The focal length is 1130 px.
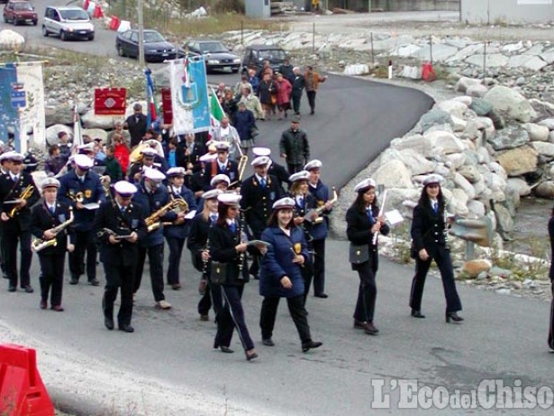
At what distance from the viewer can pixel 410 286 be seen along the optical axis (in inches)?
606

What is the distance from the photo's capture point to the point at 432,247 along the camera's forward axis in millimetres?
13209

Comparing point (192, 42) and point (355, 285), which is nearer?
point (355, 285)

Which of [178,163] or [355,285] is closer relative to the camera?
[355,285]

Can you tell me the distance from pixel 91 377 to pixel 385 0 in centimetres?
6941

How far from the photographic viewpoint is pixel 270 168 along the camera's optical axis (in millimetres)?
16738

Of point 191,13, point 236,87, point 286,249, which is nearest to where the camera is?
point 286,249

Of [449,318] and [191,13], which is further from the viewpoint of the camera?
[191,13]

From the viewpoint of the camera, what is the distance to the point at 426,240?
43.5ft

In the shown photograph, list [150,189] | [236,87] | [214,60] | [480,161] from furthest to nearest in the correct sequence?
[214,60] > [236,87] > [480,161] > [150,189]

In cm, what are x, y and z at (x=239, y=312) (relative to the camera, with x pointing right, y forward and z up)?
(-39, 1167, -108)

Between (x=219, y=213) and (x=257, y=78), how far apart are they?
21741 millimetres

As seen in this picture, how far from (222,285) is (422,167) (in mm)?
11551

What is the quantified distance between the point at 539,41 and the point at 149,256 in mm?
32409

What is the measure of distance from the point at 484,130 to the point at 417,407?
20.0 m

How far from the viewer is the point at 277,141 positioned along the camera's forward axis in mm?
28253

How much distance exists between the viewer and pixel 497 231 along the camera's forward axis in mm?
23793

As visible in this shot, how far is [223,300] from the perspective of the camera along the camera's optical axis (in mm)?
11814

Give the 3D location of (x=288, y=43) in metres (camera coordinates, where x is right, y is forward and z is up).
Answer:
(0.54, 51.81, 7.53)

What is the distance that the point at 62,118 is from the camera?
29304 millimetres

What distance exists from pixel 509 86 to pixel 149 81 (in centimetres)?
1650

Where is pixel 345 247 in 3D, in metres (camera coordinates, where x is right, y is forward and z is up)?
(1.10, 18.17, -0.64)

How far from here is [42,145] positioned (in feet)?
82.4
